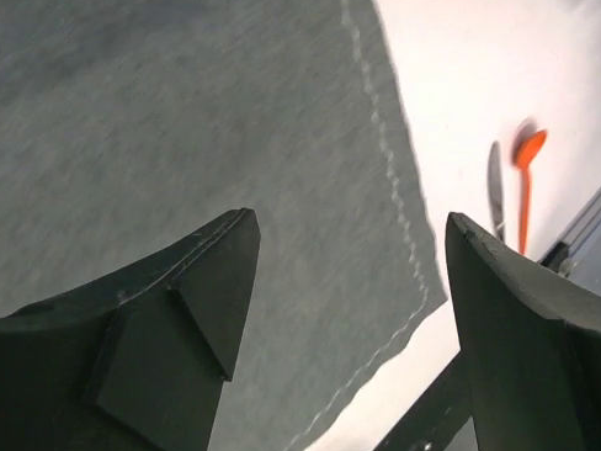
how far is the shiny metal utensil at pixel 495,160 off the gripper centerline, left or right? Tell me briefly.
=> Roughly 117 mm right.
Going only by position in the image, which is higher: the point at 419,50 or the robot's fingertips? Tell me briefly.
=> The point at 419,50 is higher in the image.
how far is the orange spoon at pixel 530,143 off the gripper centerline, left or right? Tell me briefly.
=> Roughly 152 mm right.
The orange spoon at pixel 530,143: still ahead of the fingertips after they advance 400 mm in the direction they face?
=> No
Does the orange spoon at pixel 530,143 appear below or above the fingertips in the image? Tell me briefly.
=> The orange spoon at pixel 530,143 appears above the fingertips in the image.
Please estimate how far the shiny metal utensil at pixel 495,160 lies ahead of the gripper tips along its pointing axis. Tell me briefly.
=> Looks like 191 mm.
